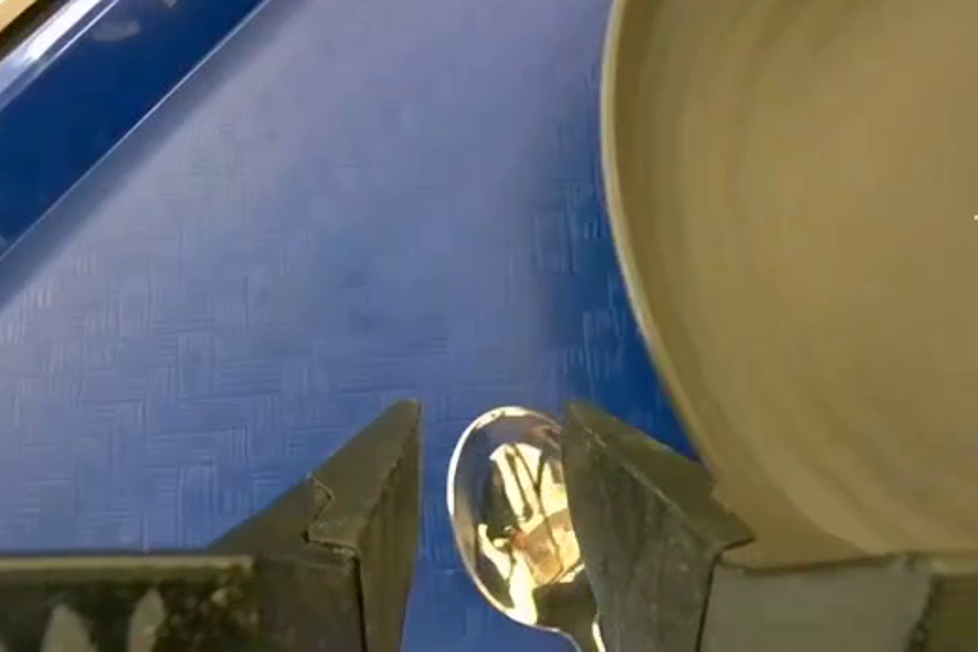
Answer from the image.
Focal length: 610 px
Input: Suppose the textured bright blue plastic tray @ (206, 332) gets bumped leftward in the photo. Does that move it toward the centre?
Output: No.
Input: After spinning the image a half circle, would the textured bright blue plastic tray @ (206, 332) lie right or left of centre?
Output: Right.
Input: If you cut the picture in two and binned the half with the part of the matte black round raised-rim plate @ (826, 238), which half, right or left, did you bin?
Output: Right.
